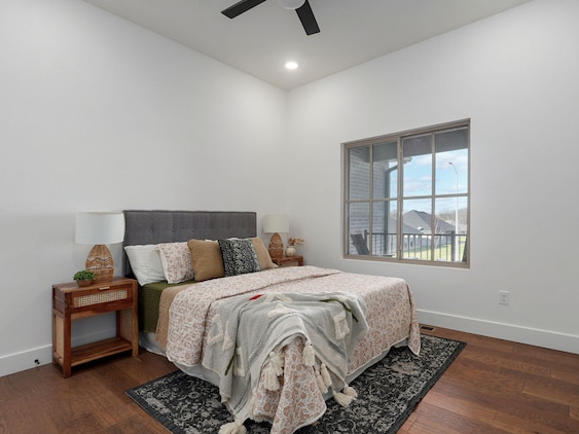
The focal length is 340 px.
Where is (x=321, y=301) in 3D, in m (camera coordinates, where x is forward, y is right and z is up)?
(2.19, 0.21, -0.55)

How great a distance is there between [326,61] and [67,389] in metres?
4.02

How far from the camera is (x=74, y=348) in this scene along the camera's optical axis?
9.49ft

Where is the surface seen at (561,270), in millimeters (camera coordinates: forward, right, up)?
(2835, 2325, -462)

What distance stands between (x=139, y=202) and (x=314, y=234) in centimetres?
225

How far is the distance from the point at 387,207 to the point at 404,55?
1738 mm

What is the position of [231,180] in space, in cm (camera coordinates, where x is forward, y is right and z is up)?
(428, -71, 46)

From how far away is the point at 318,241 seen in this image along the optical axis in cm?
461

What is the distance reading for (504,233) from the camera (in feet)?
10.2

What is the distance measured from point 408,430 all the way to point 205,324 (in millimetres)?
1366

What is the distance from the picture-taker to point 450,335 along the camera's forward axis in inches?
128

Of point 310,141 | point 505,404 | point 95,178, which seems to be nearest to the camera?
point 505,404

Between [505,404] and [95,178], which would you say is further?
[95,178]

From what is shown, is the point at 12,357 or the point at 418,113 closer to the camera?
the point at 12,357

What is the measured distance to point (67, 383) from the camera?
2450mm

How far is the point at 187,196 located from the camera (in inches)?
150

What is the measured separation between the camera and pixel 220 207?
4.15 metres

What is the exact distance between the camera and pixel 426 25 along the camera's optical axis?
11.0 ft

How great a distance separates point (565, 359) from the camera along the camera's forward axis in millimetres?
2657

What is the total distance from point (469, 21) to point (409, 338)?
308 cm

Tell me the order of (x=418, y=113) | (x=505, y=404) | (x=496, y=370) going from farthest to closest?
1. (x=418, y=113)
2. (x=496, y=370)
3. (x=505, y=404)

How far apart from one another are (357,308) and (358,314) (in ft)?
0.14

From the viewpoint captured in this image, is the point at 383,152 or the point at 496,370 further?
the point at 383,152
